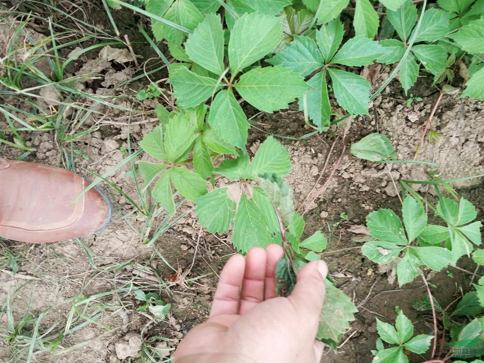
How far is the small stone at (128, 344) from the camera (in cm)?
50.6
